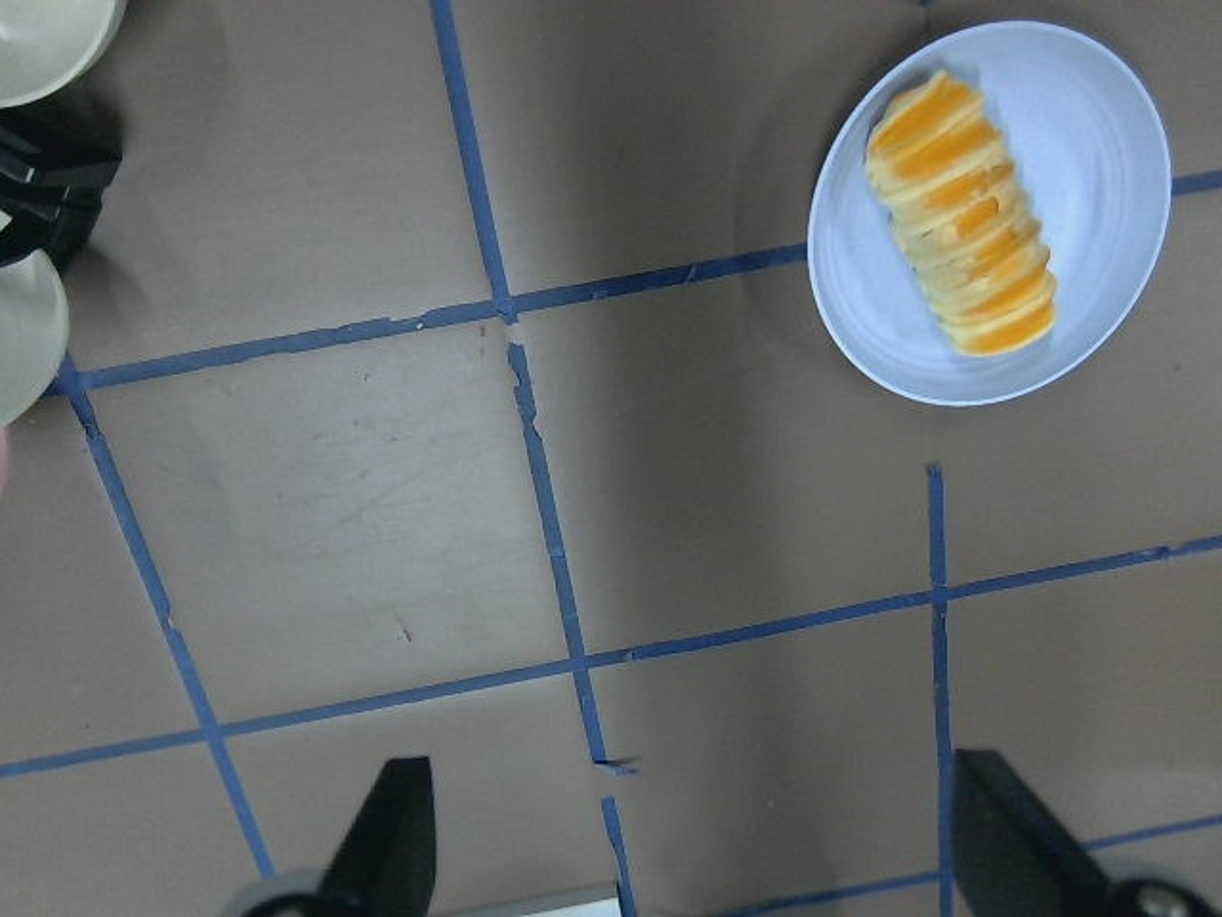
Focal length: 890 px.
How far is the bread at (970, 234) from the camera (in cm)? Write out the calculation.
True size ≈ 14.8 cm
Edges: (906, 93), (1021, 347)
Size in the image = √((1021 - 906)² + (347 - 93)²) = 279 px
Depth = focal length × true size / size in the image = 890 × 14.8 / 279 = 47.2 cm
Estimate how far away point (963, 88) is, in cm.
44.1
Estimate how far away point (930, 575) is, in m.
0.575
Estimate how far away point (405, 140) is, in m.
0.452
